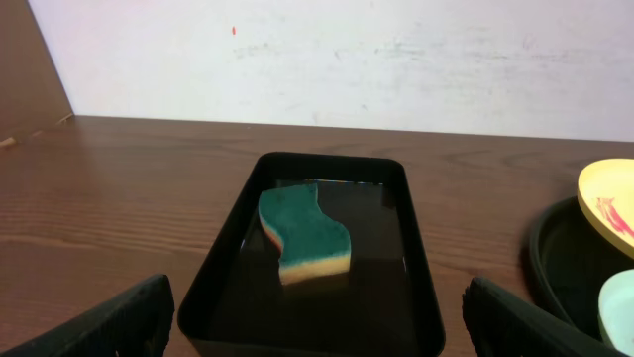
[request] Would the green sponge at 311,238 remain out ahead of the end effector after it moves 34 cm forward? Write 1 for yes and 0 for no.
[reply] 0
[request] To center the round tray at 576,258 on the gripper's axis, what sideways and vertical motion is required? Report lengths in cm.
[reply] Move the gripper 26.7 cm to the right and 14.7 cm down.
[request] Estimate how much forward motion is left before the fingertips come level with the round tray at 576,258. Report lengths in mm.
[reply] About 191 mm, forward only.
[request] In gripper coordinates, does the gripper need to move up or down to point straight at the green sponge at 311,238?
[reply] It's down in the gripper's frame.
